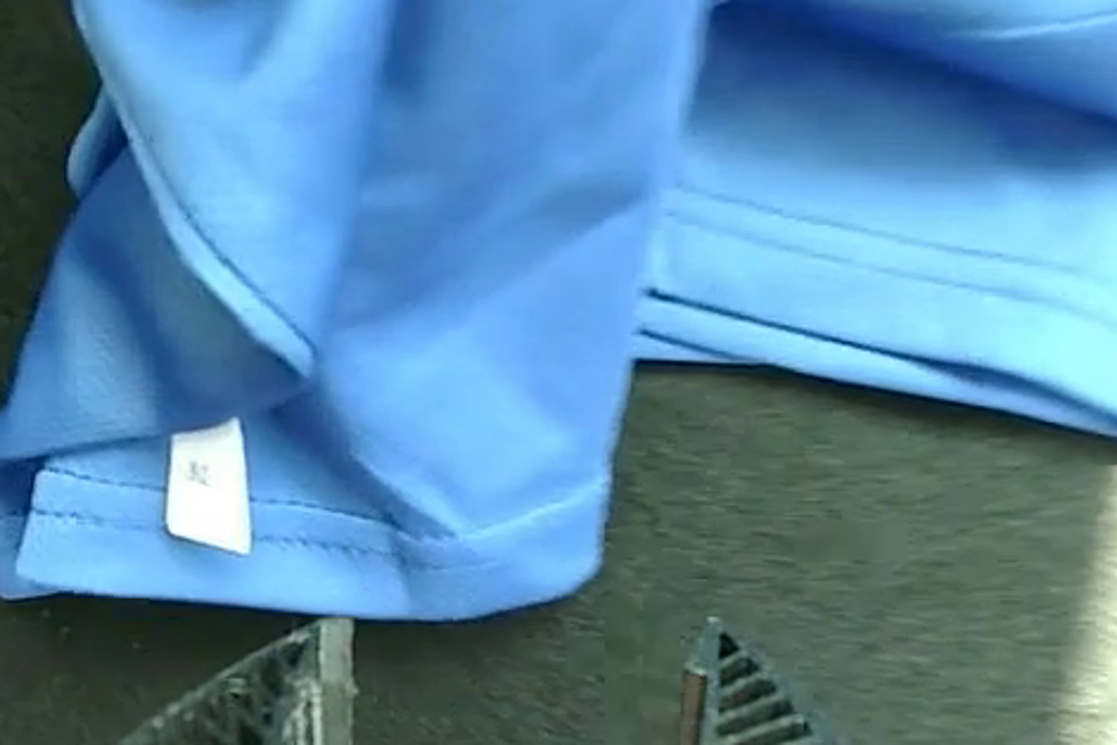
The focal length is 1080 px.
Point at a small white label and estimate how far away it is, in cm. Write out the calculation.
Pixel: (209, 494)
Edge pixels: (207, 428), (207, 544)
Span in the image = 544 - 428 = 116 px
Actual span: about 1.6 cm
Distance = focal length * actual span / span in the image = 1080 * 1.6 / 116 = 14.9 cm
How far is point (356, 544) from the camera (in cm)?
15.2
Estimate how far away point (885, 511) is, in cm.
16.0
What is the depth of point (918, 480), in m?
0.158
